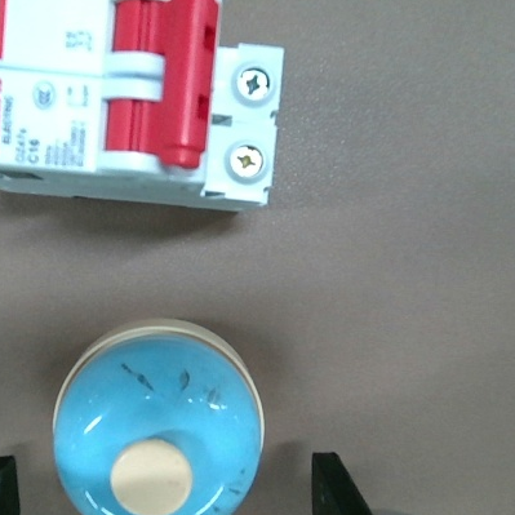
Prompt: Please find the distance between the bell at (156, 454) and the gripper's fingertips. Tell me briefly.
Response: Distance from the fingertips to the bell at (156, 454): 4.5 cm.

